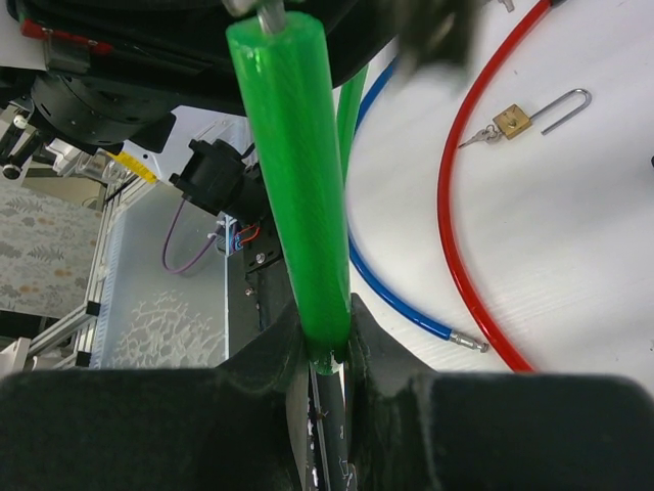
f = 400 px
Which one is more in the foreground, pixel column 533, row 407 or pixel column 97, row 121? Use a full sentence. Comparing pixel column 533, row 407 with pixel column 97, row 121, the nearer to the camera is pixel column 533, row 407.
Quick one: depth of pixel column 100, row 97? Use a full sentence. From the lens, pixel column 100, row 97 is about 0.171 m away.
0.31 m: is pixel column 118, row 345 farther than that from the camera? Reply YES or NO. YES.
